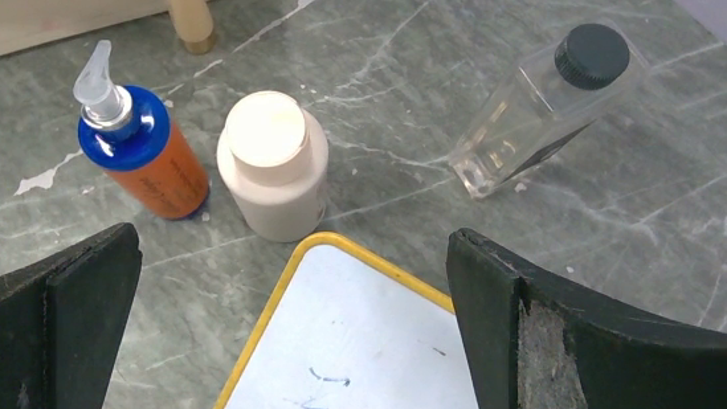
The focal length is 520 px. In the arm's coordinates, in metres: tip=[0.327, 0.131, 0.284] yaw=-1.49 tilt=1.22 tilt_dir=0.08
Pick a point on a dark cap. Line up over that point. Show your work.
Dark cap: pixel (592, 54)
Going straight down, the gripper lands at: (311, 292)
Gap right in the image ≈ 0.152 m
Gap up in the image ≈ 0.120 m
Image right, in the arm's axes = (cos(yaw), sin(yaw)) = (cos(-1.49), sin(-1.49)) = (0.081, -0.997)
Image up, in the arm's axes = (-sin(yaw), cos(yaw)) = (0.997, 0.081)
Move = gap right × image right + gap up × image up = 0.152 × (0.081, -0.997) + 0.120 × (0.997, 0.081) = (0.132, -0.142) m
New position = tip + move = (0.327, 0.131) + (0.132, -0.142) = (0.459, -0.011) m
Length of the move = √(0.132² + (-0.142)²) = 0.194 m
Lined up before the move (within 0.02 m)? 0.194 ≥ 0.02, so no
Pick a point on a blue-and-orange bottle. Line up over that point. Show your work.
Blue-and-orange bottle: pixel (131, 136)
Going straight down, the gripper lands at: (311, 292)
Gap right in the image ≈ -0.106 m
Gap up in the image ≈ 0.088 m
Image right, in the arm's axes = (cos(yaw), sin(yaw)) = (cos(-1.49), sin(-1.49)) = (0.081, -0.997)
Image up, in the arm's axes = (-sin(yaw), cos(yaw)) = (0.997, 0.081)
Move = gap right × image right + gap up × image up = -0.106 × (0.081, -0.997) + 0.088 × (0.997, 0.081) = (0.079, 0.113) m
New position = tip + move = (0.327, 0.131) + (0.079, 0.113) = (0.406, 0.244) m
Length of the move = √(0.079² + 0.113²) = 0.138 m
Lined up before the move (within 0.02 m)? 0.138 ≥ 0.02, so no
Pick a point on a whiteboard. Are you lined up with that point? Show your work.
Whiteboard: pixel (351, 399)
Going straight down, the gripper lands at: (311, 292)
Gap right in the image ≈ 0.022 m
Gap up in the image ≈ -0.057 m
Image right, in the arm's axes = (cos(yaw), sin(yaw)) = (cos(-1.49), sin(-1.49)) = (0.081, -0.997)
Image up, in the arm's axes = (-sin(yaw), cos(yaw)) = (0.997, 0.081)
Move = gap right × image right + gap up × image up = 0.022 × (0.081, -0.997) + (-0.057) × (0.997, 0.081) = (-0.055, -0.027) m
New position = tip + move = (0.327, 0.131) + (-0.055, -0.027) = (0.272, 0.104) m
Length of the move = √((-0.055)² + (-0.027)²) = 0.061 m
Lined up (within 0.02 m)? 0.061 ≥ 0.02, so no
